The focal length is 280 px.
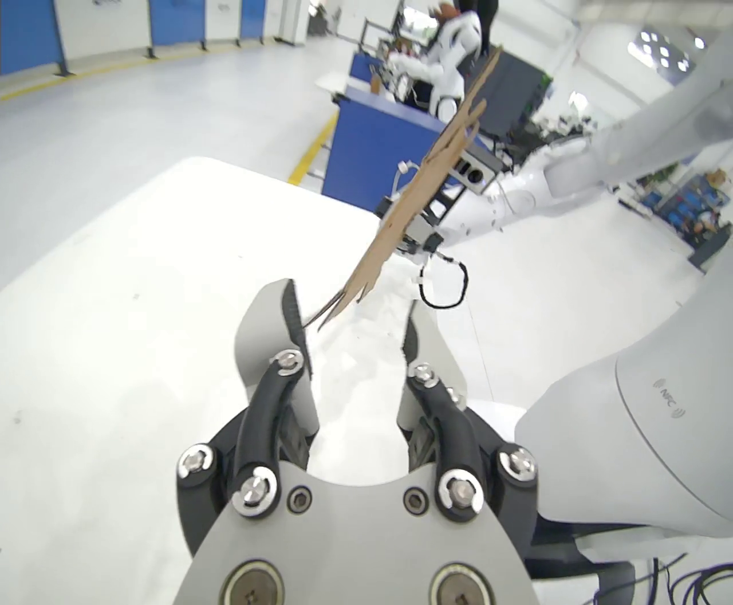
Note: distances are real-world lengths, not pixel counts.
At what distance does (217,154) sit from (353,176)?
1541 millimetres

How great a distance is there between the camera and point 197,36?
12.005ft

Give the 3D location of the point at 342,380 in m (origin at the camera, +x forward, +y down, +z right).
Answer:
(0.367, 0.094, -0.018)

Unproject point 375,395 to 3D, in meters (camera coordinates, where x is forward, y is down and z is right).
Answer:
(0.367, 0.115, 0.026)

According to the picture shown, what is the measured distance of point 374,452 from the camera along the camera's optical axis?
319 millimetres

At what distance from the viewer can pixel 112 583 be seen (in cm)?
18.5

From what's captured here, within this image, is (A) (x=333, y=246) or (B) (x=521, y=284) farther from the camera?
(B) (x=521, y=284)

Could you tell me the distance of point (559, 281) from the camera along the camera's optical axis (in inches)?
98.24

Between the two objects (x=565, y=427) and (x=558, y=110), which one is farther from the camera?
(x=558, y=110)

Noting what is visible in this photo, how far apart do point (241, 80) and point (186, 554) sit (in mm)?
4651

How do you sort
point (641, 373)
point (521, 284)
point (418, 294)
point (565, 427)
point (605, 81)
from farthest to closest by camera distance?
point (605, 81), point (521, 284), point (418, 294), point (565, 427), point (641, 373)

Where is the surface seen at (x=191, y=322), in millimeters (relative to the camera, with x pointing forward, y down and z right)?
(352, 17, -215)

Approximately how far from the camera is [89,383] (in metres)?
0.270

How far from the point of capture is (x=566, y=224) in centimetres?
371.8

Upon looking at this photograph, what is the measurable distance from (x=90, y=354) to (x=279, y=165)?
7.548ft

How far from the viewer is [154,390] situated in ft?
0.944

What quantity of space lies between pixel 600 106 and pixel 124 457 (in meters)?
7.343

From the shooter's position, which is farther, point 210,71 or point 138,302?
point 210,71

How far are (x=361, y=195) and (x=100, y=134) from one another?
2048 millimetres

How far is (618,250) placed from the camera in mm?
3674

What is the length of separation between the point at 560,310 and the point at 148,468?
264.8 cm

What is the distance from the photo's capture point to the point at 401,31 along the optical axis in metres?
3.687

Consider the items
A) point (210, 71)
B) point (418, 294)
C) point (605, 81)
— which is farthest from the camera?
point (605, 81)
